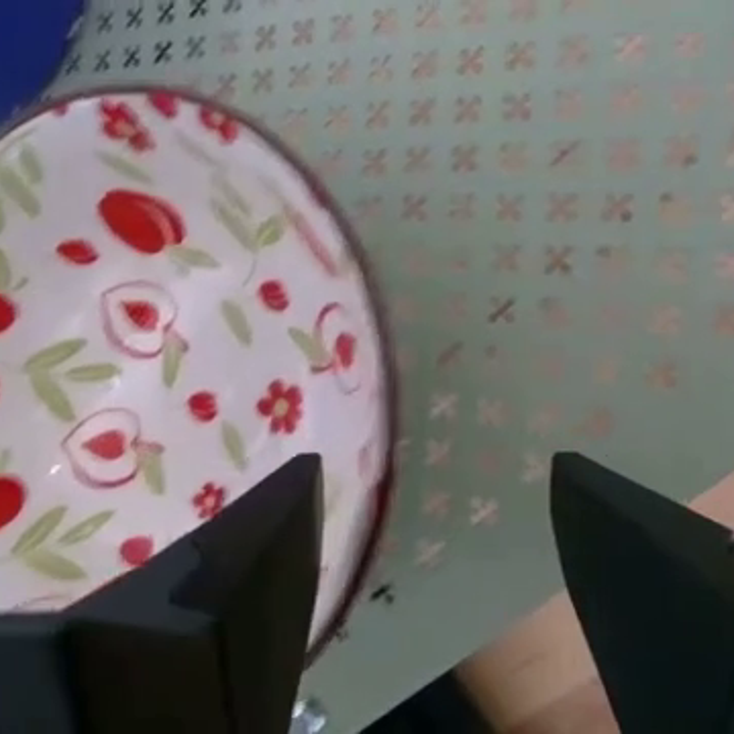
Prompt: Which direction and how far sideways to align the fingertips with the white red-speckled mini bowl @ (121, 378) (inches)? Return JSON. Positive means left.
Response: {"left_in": 2.8}

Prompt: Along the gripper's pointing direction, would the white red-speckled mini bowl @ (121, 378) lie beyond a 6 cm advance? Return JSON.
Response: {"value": false}

